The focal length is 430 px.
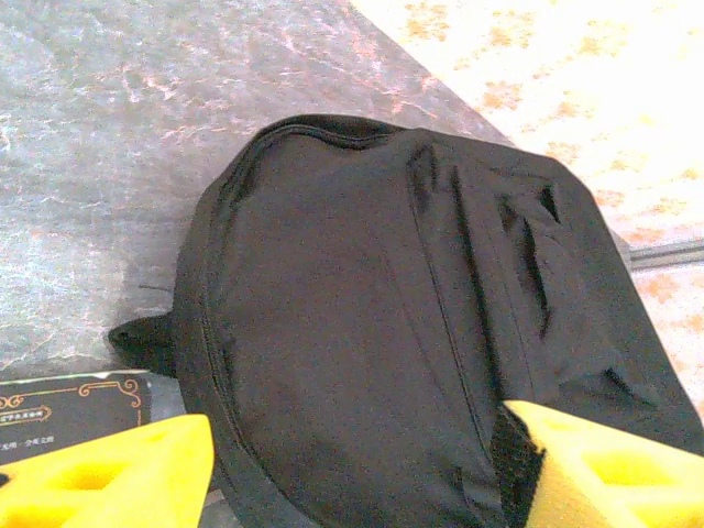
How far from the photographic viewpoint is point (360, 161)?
286 mm

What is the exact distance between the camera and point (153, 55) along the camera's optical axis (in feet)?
1.072

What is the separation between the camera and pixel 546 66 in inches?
19.57

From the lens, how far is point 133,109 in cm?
31.2

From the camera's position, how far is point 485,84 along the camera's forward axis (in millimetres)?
537

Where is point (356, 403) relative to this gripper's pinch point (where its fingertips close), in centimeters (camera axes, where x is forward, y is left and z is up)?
(15.2, -0.5, -4.4)

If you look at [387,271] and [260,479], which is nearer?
[260,479]

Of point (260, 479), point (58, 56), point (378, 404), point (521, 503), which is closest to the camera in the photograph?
point (521, 503)

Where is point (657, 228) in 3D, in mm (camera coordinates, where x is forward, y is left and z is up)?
(741, -537, 64)

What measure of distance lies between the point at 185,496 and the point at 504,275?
26.5 cm

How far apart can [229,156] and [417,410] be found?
241 mm

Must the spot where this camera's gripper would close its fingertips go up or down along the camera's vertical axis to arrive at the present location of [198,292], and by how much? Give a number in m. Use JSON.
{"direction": "up", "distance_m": 0.022}

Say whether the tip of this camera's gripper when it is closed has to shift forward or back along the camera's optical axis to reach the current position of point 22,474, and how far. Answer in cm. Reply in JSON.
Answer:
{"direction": "back", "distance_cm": 2.7}

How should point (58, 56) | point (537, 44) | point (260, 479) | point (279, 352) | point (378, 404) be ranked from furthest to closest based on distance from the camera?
point (537, 44) → point (58, 56) → point (378, 404) → point (279, 352) → point (260, 479)

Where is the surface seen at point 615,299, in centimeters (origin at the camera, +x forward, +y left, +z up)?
(38.2, -23.9, -3.1)

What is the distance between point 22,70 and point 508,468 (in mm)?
348

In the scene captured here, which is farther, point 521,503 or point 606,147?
point 606,147

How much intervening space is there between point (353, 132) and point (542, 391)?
21.8 centimetres

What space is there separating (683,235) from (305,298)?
79.2cm

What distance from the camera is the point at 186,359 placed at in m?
0.209

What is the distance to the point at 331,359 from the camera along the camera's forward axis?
24.5 centimetres

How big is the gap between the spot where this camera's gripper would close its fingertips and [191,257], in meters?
0.148

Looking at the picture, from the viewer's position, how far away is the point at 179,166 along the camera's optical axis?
1.064ft

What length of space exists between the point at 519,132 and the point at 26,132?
56.2 centimetres

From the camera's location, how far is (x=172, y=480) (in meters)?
0.075

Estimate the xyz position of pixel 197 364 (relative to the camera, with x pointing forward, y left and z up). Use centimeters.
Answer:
(20.5, 7.1, -4.7)

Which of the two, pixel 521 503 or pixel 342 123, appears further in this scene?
pixel 342 123
